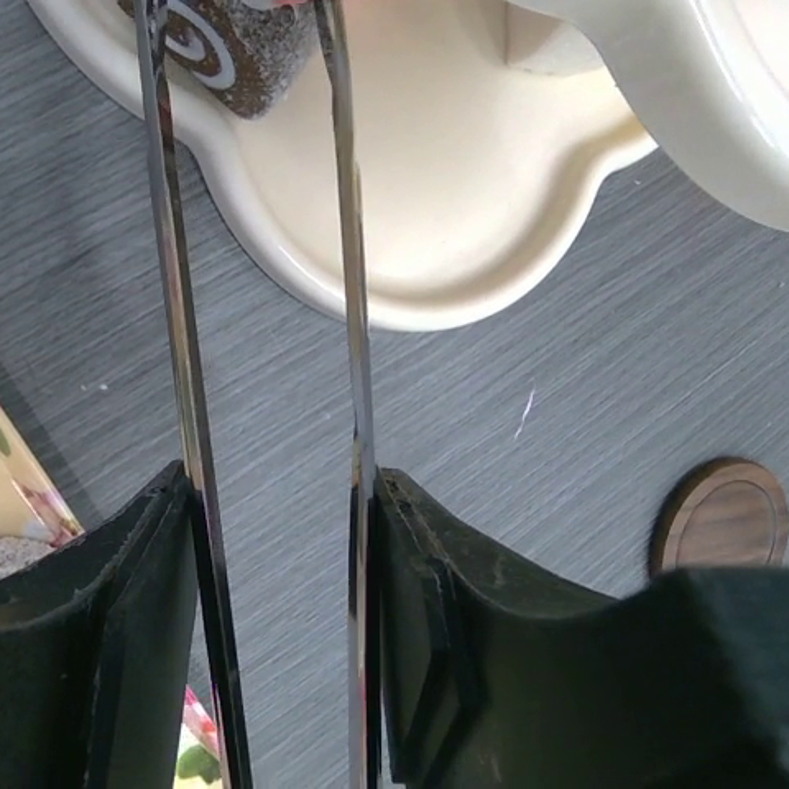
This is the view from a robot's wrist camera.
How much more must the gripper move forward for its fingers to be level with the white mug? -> 2.3cm.
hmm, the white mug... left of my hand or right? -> Right.
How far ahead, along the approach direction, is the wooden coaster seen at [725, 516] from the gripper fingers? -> 7.8cm.
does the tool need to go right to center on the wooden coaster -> Yes.
